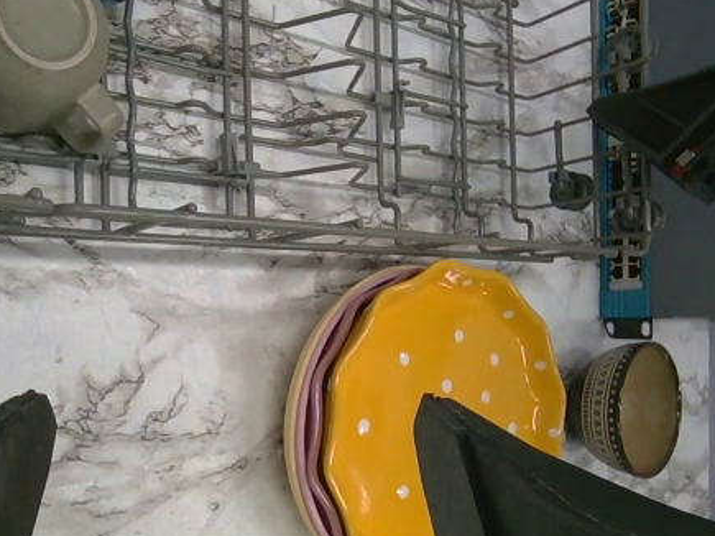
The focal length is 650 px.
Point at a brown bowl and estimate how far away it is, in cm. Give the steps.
Pixel: (623, 400)
Opposite edges: (624, 346), (624, 471)
Span in pixels = 471 - 346 = 125 px
Actual span ≈ 10.0 cm
Distance from the camera = focal length × actual span / span in pixels = 650 × 10.0 / 125 = 52.0 cm
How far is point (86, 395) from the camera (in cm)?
31.4
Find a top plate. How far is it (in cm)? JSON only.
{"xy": [456, 334], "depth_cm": 39.8}
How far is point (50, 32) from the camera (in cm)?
24.1
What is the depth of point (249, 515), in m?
0.370
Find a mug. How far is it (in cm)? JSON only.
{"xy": [28, 18], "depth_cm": 23.7}
